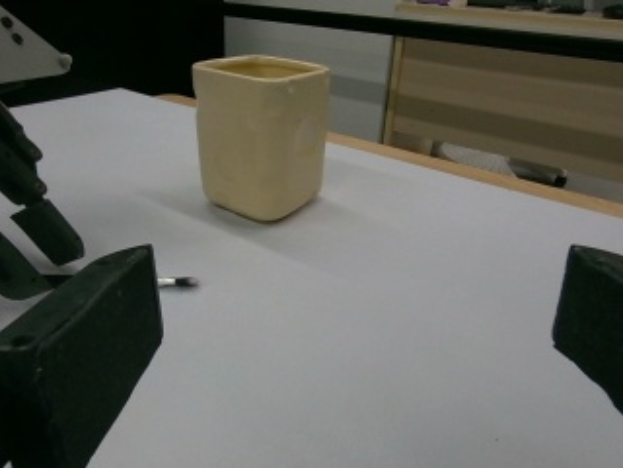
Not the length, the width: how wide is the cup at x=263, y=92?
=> 3.8 inches
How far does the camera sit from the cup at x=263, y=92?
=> 10.8 inches
